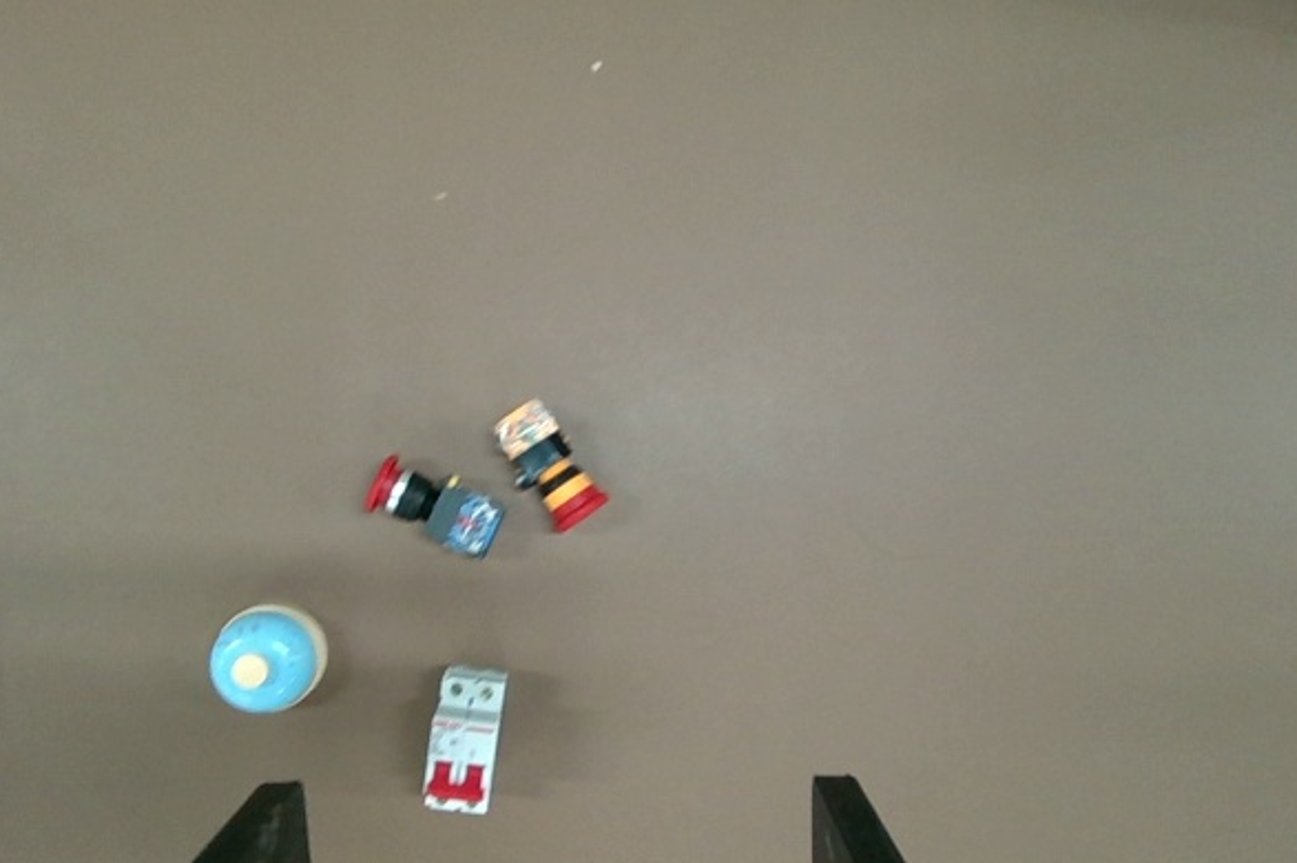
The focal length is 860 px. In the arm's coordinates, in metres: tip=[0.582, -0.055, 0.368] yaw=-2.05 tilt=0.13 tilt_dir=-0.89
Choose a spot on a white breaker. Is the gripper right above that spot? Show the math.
White breaker: at (461, 760)
Where the gripper would land: (562, 582)
Gap right in the image ≈ -0.056 m
Gap up in the image ≈ -0.089 m
Image right, in the arm's axes = (cos(yaw), sin(yaw)) = (cos(-2.05), sin(-2.05)) = (-0.461, -0.887)
Image up, in the arm's axes = (-sin(yaw), cos(yaw)) = (0.887, -0.461)
Move = gap right × image right + gap up × image up = -0.056 × (-0.461, -0.887) + (-0.089) × (0.887, -0.461) = (-0.053, 0.091) m
Target = tip + move = (0.582, -0.055) + (-0.053, 0.091) = (0.529, 0.036) m
Length of the move = √((-0.053)² + 0.091²) = 0.105 m
Lined up (within 0.02 m)? 0.105 ≥ 0.02, so no
